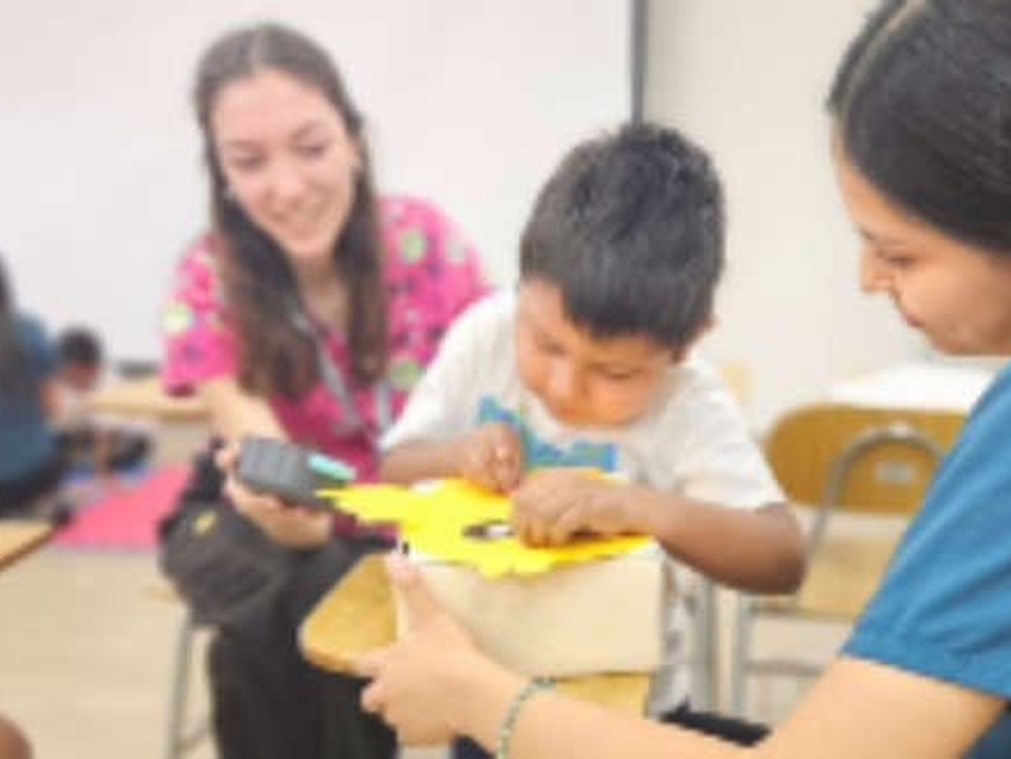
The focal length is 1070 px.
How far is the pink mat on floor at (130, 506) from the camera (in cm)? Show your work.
Edges: (55, 540), (190, 472)
True size ≈ 40.6 cm
Size in pixels = sqrt((190 - 55)^2 + (540 - 472)^2) = 151 px
Distance from the camera = focal length * true size / size in pixels = 1070 * 40.6 / 151 = 287.7 cm
